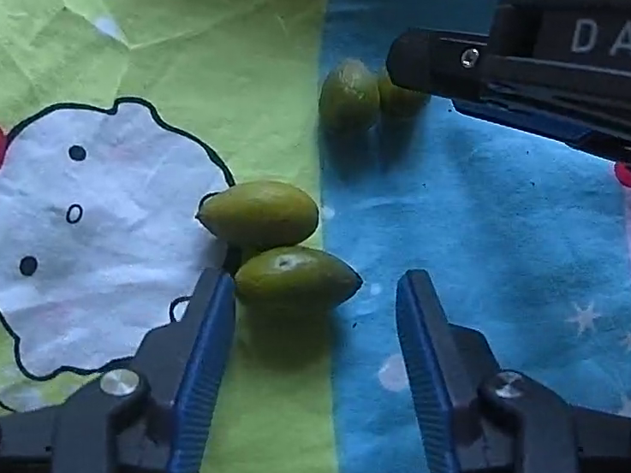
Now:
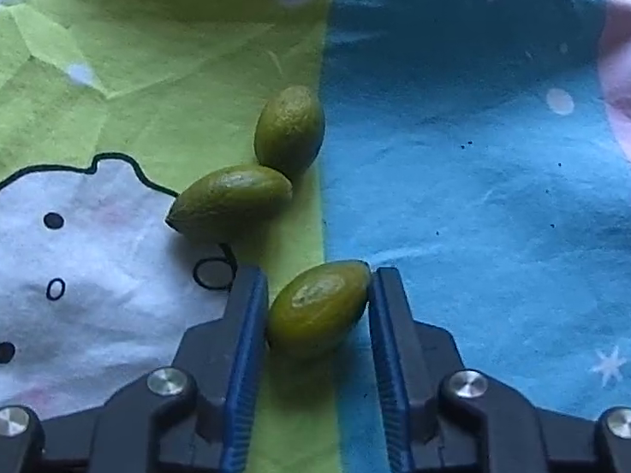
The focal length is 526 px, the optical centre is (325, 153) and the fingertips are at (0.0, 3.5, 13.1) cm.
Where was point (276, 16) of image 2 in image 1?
out of view
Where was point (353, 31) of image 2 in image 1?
[352, 1]
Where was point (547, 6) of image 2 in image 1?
out of view
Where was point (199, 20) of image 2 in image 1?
out of view
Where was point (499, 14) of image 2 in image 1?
out of view
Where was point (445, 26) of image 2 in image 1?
[436, 1]
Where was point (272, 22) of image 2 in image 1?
out of view
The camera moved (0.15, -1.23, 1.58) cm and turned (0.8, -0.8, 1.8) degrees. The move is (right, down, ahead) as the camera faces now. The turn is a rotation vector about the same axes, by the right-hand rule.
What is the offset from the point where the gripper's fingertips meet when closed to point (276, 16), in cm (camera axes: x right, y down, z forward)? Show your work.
Match in image 1: out of view, so can't triangulate
Depth by eye: about 15.5 cm
Right of the camera = (x - centre x) * depth / focal length = (276 - 325) * 15.5 / 526 = -1.4 cm
Down from the camera = (y - centre y) * depth / focal length = (16 - 153) * 15.5 / 526 = -4.0 cm
Offset = (right, down, depth) - fingertips = (-1.4, -4.0, 15.5) - (0.0, 3.5, 13.1) = (-1.4, -7.5, 2.4) cm
Is that point where the fingertips would close? no
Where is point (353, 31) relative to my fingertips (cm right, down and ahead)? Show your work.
Match in image 1: (352, 1)
Lens distortion: too large to triangulate
Depth by eye: about 16.2 cm
Right of the camera = (x - centre x) * depth / focal length = (353 - 325) * 16.2 / 526 = 0.9 cm
Down from the camera = (y - centre y) * depth / focal length = (31 - 153) * 16.2 / 526 = -3.8 cm
Offset = (right, down, depth) - fingertips = (0.9, -3.8, 16.2) - (0.0, 3.5, 13.1) = (0.9, -7.3, 3.1) cm
Is that point where the fingertips would close? no
